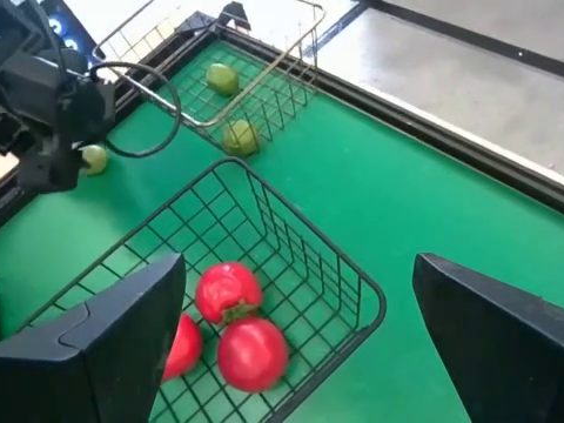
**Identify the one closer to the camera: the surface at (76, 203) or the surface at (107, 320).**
the surface at (107, 320)

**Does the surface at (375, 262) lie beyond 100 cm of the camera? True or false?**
false

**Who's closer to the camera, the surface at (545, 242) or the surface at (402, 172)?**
the surface at (545, 242)

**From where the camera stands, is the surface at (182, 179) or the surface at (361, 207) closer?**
the surface at (361, 207)

